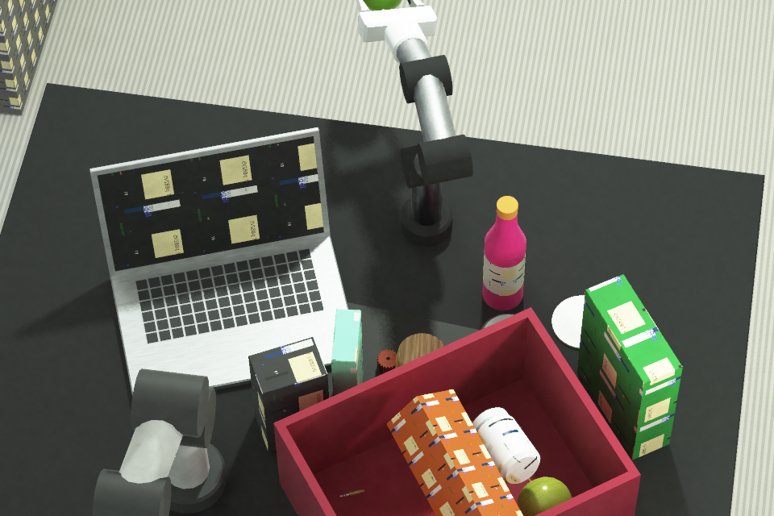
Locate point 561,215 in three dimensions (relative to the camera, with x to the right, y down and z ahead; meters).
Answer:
(0.265, -0.064, 3.709)

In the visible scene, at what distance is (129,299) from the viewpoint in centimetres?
361.9

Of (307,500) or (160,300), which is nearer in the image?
(307,500)

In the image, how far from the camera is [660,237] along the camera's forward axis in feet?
12.09

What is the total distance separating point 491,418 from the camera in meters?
3.35

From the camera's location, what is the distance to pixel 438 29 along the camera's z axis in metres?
4.94

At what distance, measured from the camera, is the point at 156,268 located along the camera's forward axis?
3.65 m

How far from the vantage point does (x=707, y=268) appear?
3.65 metres

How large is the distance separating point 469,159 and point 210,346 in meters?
0.50

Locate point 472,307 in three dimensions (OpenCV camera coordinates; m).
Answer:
(0.127, 0.073, 3.619)

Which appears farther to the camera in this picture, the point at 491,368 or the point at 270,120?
the point at 270,120

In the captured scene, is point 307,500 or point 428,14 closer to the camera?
point 307,500

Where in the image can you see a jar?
(507, 445)

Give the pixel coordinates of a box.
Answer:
[628, 366]

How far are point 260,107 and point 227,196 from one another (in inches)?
49.97

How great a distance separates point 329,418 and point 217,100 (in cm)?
160.6

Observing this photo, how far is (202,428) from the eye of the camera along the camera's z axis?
10.654 feet

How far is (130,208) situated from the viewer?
3.56 m

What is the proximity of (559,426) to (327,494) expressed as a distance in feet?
1.13
